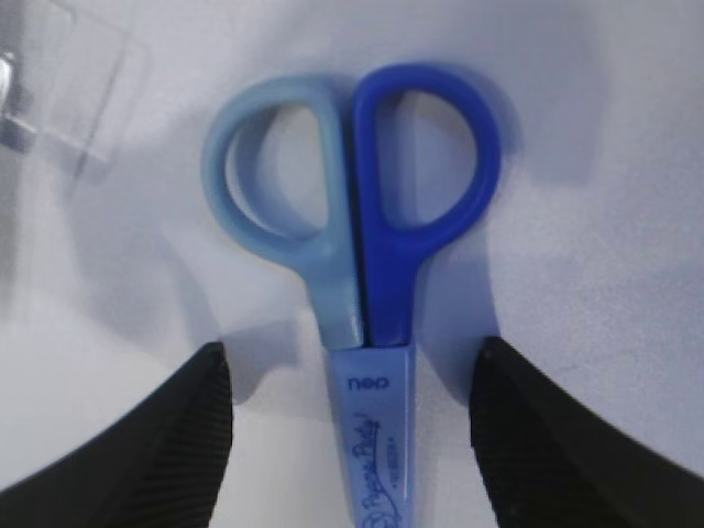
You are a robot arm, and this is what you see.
The real-world distance between the spot at pixel x=219, y=300 and the spot at pixel x=389, y=354 is approximately 1.5 inches.
Seen from the camera, the spot at pixel x=389, y=354 lies at a depth of 4.4 inches.
From the camera's viewpoint, the farther of the spot at pixel x=370, y=415 and the spot at pixel x=554, y=73 is the spot at pixel x=370, y=415.
From the viewpoint of this photo, the spot at pixel x=421, y=381 is 4.8 inches away.
The camera is separated from the spot at pixel x=539, y=439 by 3.3 inches.
Taking depth into account, the spot at pixel x=421, y=381 and the spot at pixel x=370, y=415 are 0.6 inches apart.
The spot at pixel x=627, y=406 has a depth from the camera of 4.8 inches.
